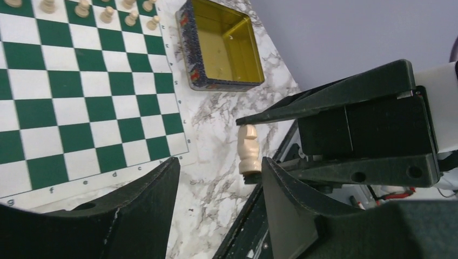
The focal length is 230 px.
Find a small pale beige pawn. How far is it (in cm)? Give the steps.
Pixel: (247, 143)
Opposite edges: (245, 125), (250, 173)
Size in pixels = √((250 - 245)² + (173 - 125)²) = 48 px
Real size ≈ 3.6 cm
Depth = focal length · real size / size in pixels = 230 · 3.6 / 48 = 17.2 cm
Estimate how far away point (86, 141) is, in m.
0.320
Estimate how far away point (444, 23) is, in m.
0.513
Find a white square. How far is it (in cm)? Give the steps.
Pixel: (42, 144)
Opposite edges: (39, 128), (44, 156)
Size in pixels = √((44 - 39)² + (156 - 128)²) = 28 px
Real size ≈ 3.6 cm
Depth = focal length · real size / size in pixels = 230 · 3.6 / 28 = 29.6 cm
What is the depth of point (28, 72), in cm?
29.2
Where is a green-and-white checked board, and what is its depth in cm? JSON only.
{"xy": [93, 127], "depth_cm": 32.9}
